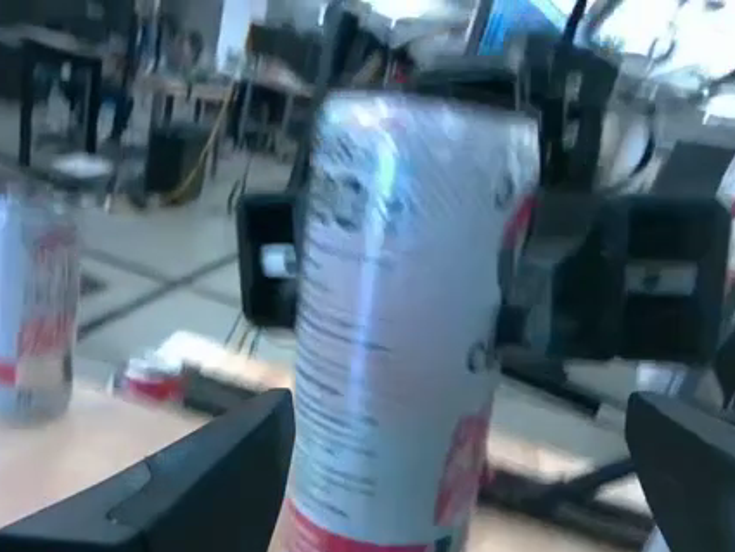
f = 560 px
Which direction should the tall white can seen at <424, 163> be nudged, right or left, to bring it sideways toward the silver can seen at <28, 234> in the picture?
Answer: left
Sorting the silver can seen at <28, 234> and the tall white can seen at <424, 163> by pixel x in ascending order, which comes first, the silver can seen at <28, 234> or the tall white can seen at <424, 163>?
Answer: the silver can
To bring the camera into contact with one of the silver can seen at <28, 234> or the tall white can seen at <424, 163>, which needs less travel?
Answer: the tall white can
